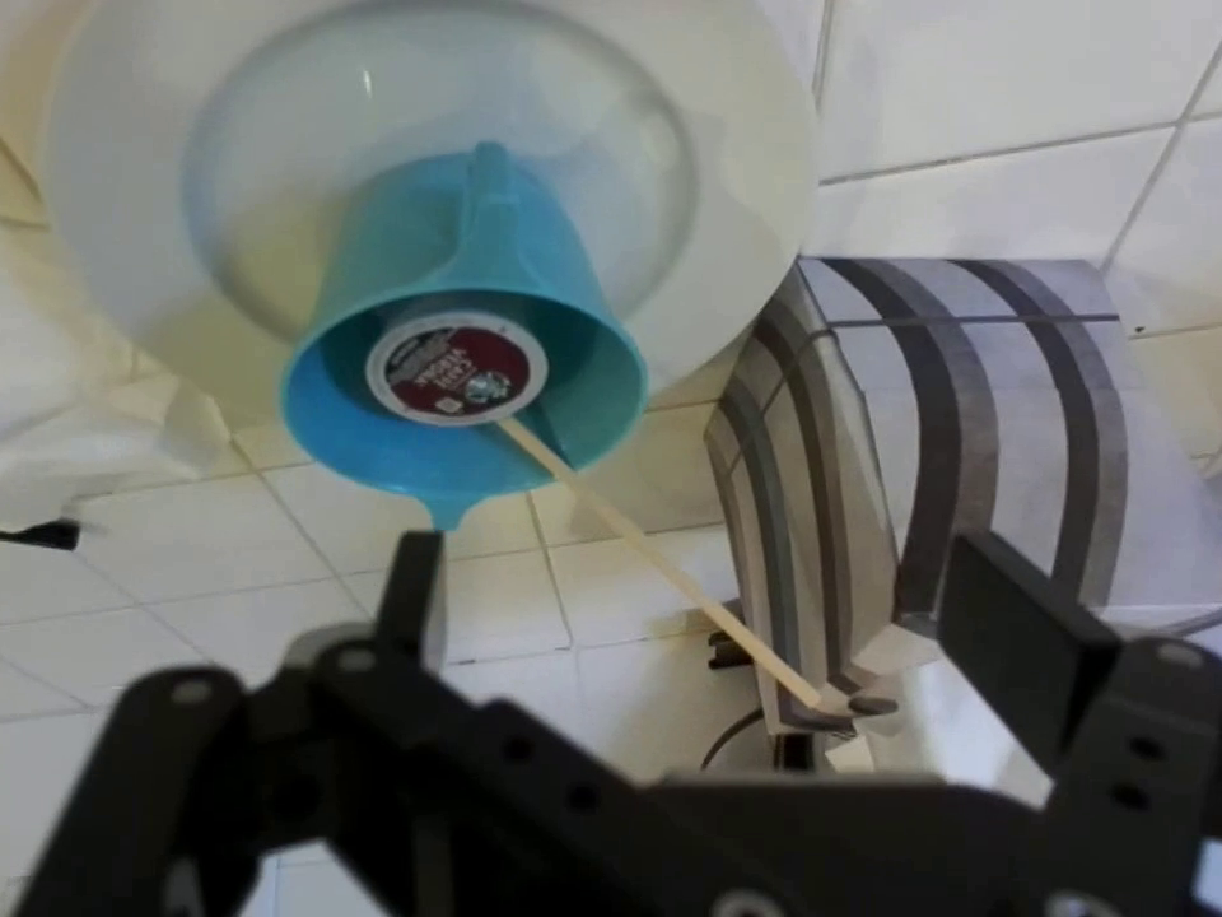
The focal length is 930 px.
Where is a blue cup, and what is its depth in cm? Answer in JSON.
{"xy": [460, 269], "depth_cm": 20.9}
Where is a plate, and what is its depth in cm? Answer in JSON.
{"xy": [239, 103], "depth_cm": 23.5}
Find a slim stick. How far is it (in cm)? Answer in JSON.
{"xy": [714, 609], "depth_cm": 27.2}
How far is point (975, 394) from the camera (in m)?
0.289
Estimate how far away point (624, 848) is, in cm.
7.7
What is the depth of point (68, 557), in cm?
45.2
